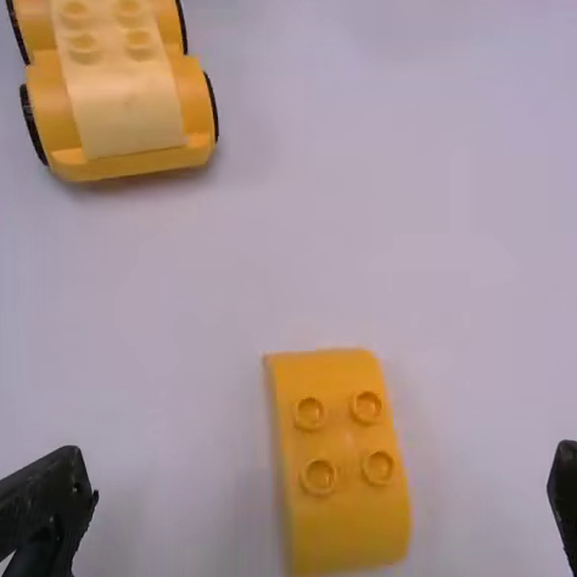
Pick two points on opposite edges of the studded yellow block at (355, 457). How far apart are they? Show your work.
Real span ≈ 3.2 cm
Opposite edges: (279, 466), (400, 452)
Span in pixels = sqrt((400 - 279)^2 + (466 - 452)^2) = 122 px
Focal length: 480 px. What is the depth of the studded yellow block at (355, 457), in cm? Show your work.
Distance = focal length * real span / span in pixels = 480 * 3.2 / 122 = 12.6 cm
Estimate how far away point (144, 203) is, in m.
0.17
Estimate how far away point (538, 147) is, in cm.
23.2
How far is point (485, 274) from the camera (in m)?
0.19
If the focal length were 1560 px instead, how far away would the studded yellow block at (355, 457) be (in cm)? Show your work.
Distance = focal length * real span / span in pixels = 1560 * 3.2 / 122 = 40.9 cm
